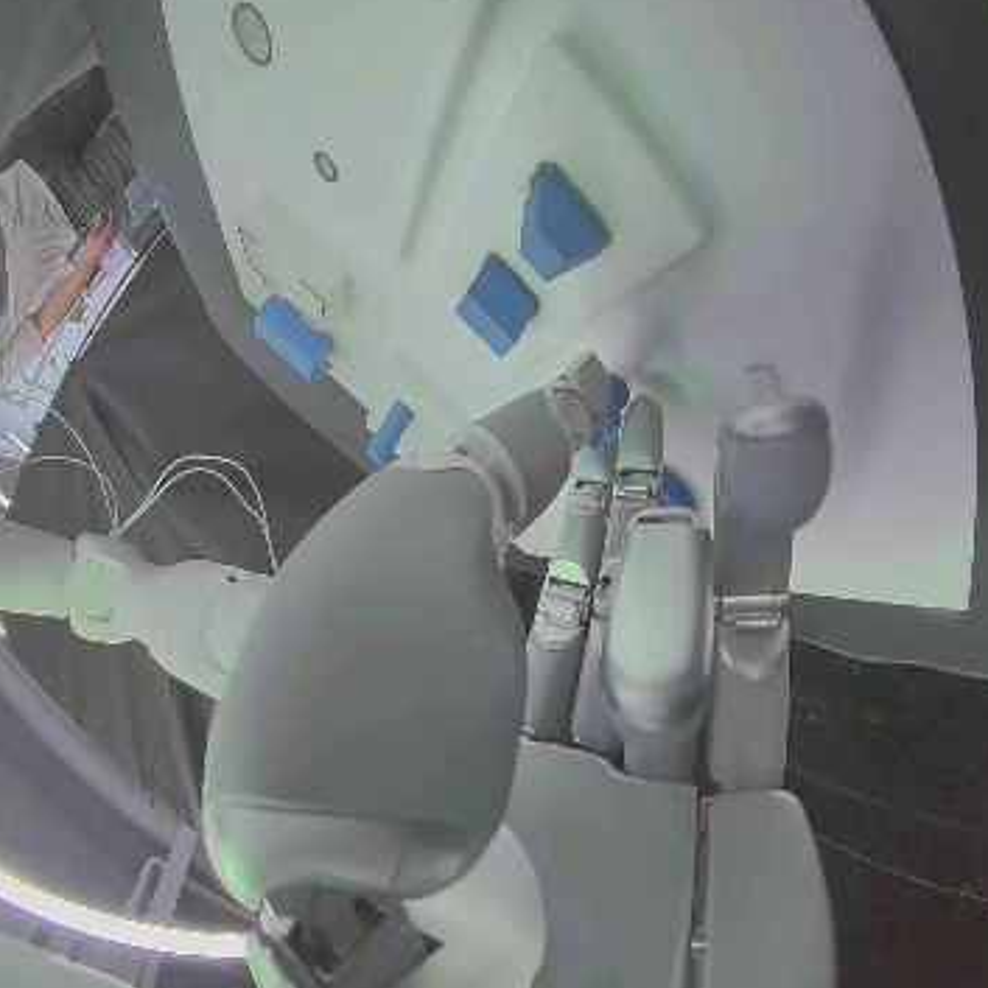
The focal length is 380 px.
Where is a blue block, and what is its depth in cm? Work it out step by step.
Pixel: (561, 230)
Endpoints: (530, 200), (583, 262)
Span in pixels = sqrt((583 - 530)^2 + (262 - 200)^2) = 82 px
Actual span: about 1.8 cm
Distance from the camera = focal length * actual span / span in pixels = 380 * 1.8 / 82 = 8.3 cm
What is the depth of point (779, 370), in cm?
9.4
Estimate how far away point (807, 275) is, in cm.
6.8
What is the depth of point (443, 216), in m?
0.12
